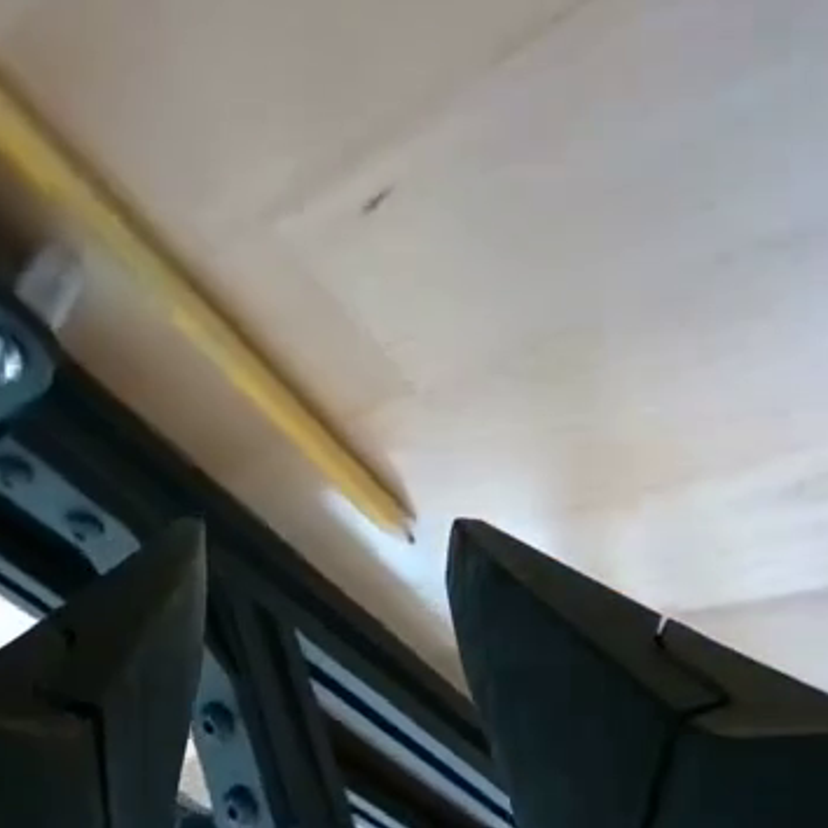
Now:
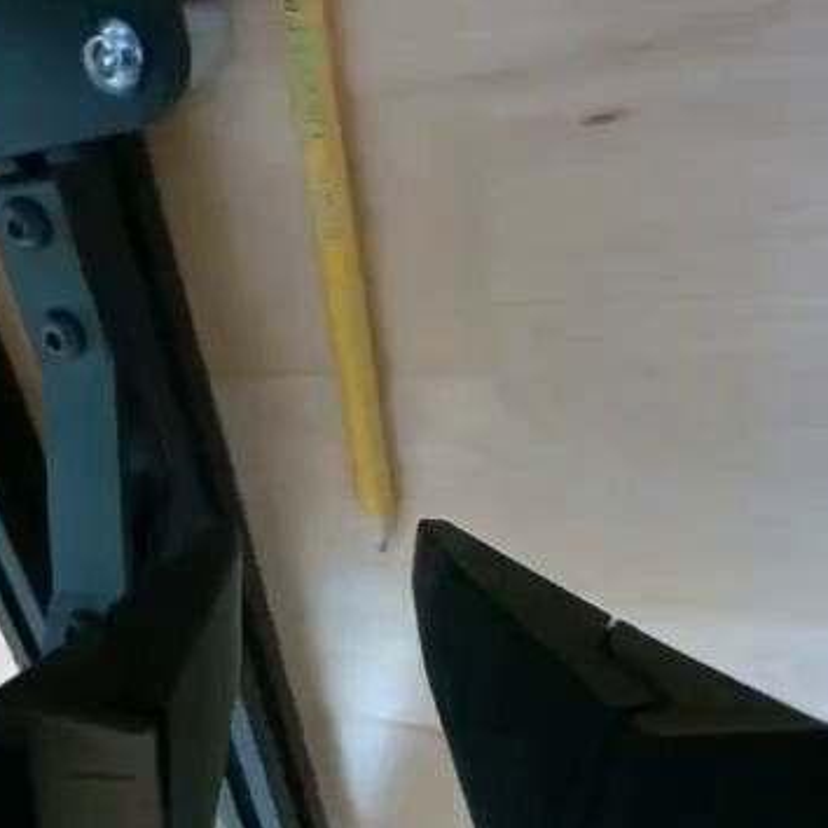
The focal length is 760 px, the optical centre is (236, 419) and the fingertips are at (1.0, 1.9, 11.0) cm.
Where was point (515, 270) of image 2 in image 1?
[383, 317]
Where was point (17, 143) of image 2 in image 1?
out of view
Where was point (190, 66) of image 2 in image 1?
[50, 324]
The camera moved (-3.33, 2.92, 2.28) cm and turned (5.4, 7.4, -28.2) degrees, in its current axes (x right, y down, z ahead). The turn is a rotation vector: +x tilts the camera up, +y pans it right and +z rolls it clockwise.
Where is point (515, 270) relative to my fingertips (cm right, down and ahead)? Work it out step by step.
In image 1: (383, 317)
Lens distortion: small
Without the rotation = (383, 317) rotated by (-5.4, -7.4, 28.2) degrees = (299, 444)
Parallax in x = 299 − 515 = -216 px
Pixels from centre = 299 − 236 = 63 px
Depth = (focal length × move right − pixels from centre × move ahead) ÷ parallax = (760 × (-3.33) − 63 × 2.28) ÷ (-216) = (-2530.8 − 143.64) ÷ (-216) = -2674.44 ÷ (-216) = 12.4 cm
Right of the camera = (x − centre x) × depth ÷ focal length = (515 − 236) × 12.4 ÷ 760 = 4.6 cm
Down from the camera = (y − centre y) × depth ÷ focal length = (270 − 419) × 12.4 ÷ 760 = -2.4 cm
Offset = (right, down, depth) − fingertips = (4.6, -2.4, 12.4) − (1.0, 1.9, 11.0) = (3.6, -4.3, 1.4) cm
Is that point where the fingertips would close? no
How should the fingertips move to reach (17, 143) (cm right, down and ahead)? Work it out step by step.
In image 1: out of view, so can't triangulate
Depth ≈ 11.9 cm
Right of the camera = (x − centre x) × depth ÷ focal length = (17 − 236) × 11.9 ÷ 760 = -3.4 cm
Down from the camera = (y − centre y) × depth ÷ focal length = (143 − 419) × 11.9 ÷ 760 = -4.3 cm
Offset = (right, down, depth) − fingertips = (-3.4, -4.3, 11.9) − (1.0, 1.9, 11.0) = (-4.4, -6.2, 0.9) cm
Is that point where the fingertips would close? no
